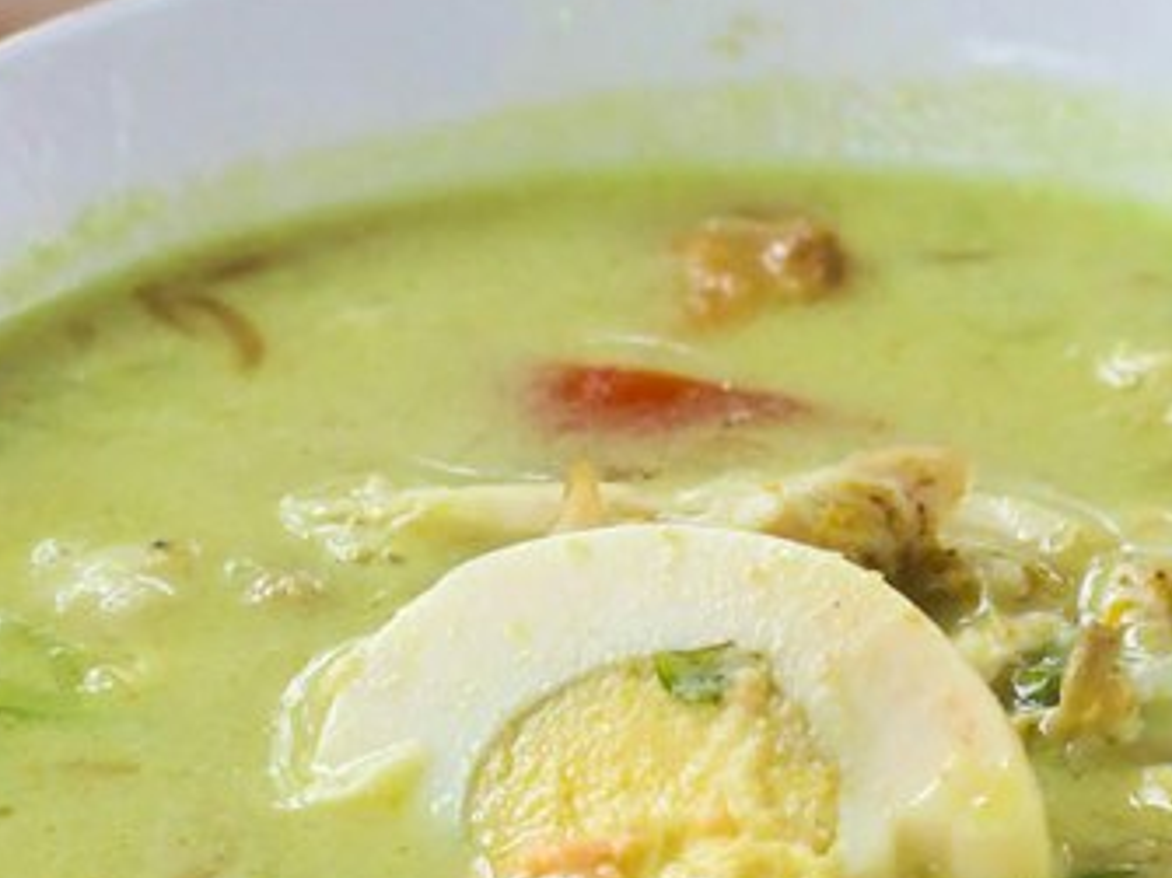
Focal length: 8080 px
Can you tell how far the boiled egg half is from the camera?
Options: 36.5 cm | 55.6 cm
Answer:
55.6 cm
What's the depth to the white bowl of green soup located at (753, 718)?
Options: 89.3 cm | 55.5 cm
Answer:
55.5 cm
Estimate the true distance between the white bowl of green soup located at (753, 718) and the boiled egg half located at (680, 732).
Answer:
0.5 cm
